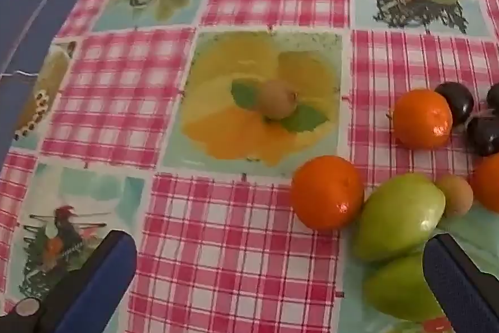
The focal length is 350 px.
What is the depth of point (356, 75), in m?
0.216
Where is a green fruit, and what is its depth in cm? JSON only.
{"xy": [400, 214], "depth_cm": 14.5}
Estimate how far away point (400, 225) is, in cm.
14.4
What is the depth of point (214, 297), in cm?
15.7
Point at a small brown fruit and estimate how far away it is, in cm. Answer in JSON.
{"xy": [275, 100], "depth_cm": 19.7}
